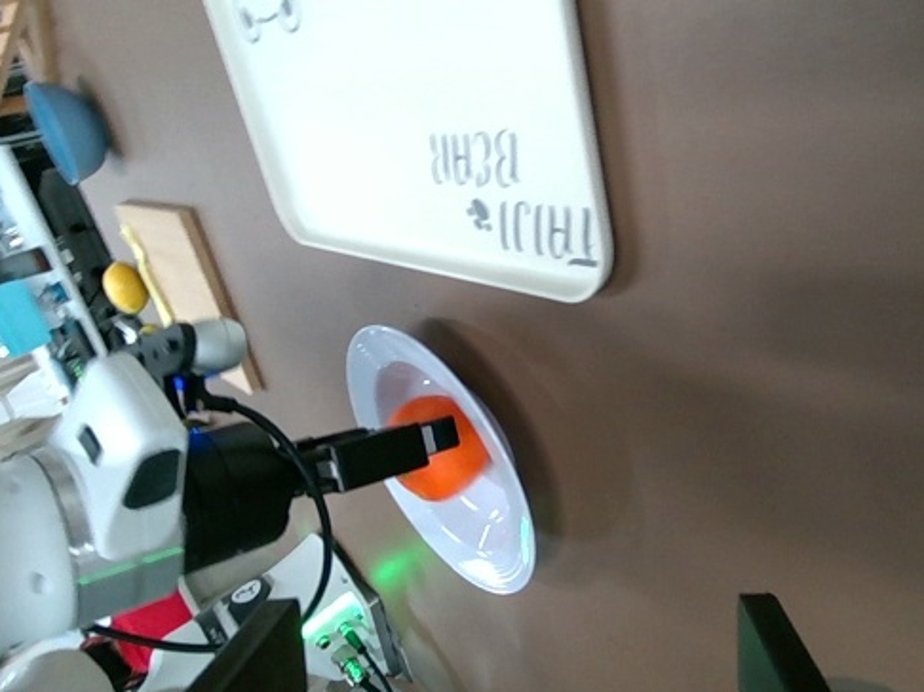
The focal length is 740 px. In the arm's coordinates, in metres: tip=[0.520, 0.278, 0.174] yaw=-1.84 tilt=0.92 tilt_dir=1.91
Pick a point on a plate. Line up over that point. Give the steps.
Plate: at (480, 529)
Spot straight below the gripper: (893, 316)
Gap right in the image ≈ -0.246 m
Gap up in the image ≈ -0.294 m
Image right, in the arm's axes = (cos(yaw), sin(yaw)) = (cos(-1.84), sin(-1.84)) = (-0.266, -0.964)
Image up, in the arm's axes = (-sin(yaw), cos(yaw)) = (0.964, -0.266)
Move = gap right · image right + gap up · image up = -0.246 · (-0.266, -0.964) + (-0.294) · (0.964, -0.266) = (-0.218, 0.315) m
Goal = tip + move = (0.520, 0.278) + (-0.218, 0.315) = (0.302, 0.593) m
Distance to move = √((-0.218)² + 0.315²) = 0.383 m
Lined up already (within 0.02 m)? 0.383 ≥ 0.02, so no
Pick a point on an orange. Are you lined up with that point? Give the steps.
Orange: at (455, 468)
Spot straight below the gripper: (893, 316)
Gap right in the image ≈ -0.238 m
Gap up in the image ≈ -0.213 m
Image right, in the arm's axes = (cos(yaw), sin(yaw)) = (cos(-1.84), sin(-1.84)) = (-0.266, -0.964)
Image up, in the arm's axes = (-sin(yaw), cos(yaw)) = (0.964, -0.266)
Move = gap right · image right + gap up · image up = -0.238 · (-0.266, -0.964) + (-0.213) · (0.964, -0.266) = (-0.142, 0.286) m
Goal = tip + move = (0.520, 0.278) + (-0.142, 0.286) = (0.378, 0.564) m
Distance to move = √((-0.142)² + 0.286²) = 0.319 m
Lined up (within 0.02 m)? 0.319 ≥ 0.02, so no
